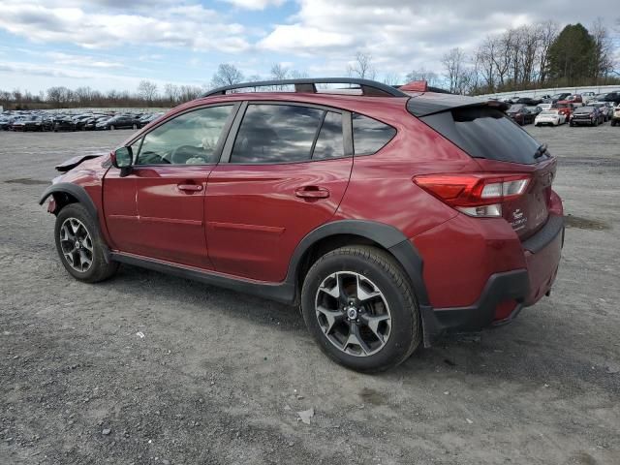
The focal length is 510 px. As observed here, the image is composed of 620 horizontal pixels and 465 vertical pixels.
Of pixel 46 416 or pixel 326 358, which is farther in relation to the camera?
pixel 326 358

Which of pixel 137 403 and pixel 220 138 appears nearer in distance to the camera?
pixel 137 403

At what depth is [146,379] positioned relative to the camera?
10.5ft

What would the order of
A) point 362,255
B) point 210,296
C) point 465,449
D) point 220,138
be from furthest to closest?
point 210,296
point 220,138
point 362,255
point 465,449

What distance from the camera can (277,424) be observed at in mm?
2773

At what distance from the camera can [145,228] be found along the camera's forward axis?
167 inches

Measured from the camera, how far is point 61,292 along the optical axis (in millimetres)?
4699

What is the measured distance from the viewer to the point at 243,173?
358cm

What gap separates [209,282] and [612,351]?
9.72 ft

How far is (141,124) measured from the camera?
168ft

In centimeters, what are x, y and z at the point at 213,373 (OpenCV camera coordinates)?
(-62, 91, 329)

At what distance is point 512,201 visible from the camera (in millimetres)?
2893

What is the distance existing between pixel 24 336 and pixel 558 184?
11.3m

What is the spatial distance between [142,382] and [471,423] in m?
1.96

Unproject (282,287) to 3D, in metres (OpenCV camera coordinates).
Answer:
(-0.19, 0.38, 3.54)

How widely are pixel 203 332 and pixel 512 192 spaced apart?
7.90 ft

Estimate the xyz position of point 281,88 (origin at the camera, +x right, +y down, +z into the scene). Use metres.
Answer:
(-0.21, -1.07, 3.79)

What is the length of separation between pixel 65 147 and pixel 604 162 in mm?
24650

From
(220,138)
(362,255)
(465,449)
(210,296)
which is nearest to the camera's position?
(465,449)

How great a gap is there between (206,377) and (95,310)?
158cm

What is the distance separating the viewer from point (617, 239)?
6.61 meters

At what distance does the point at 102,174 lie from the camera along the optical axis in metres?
4.54

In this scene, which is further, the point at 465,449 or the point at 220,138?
the point at 220,138
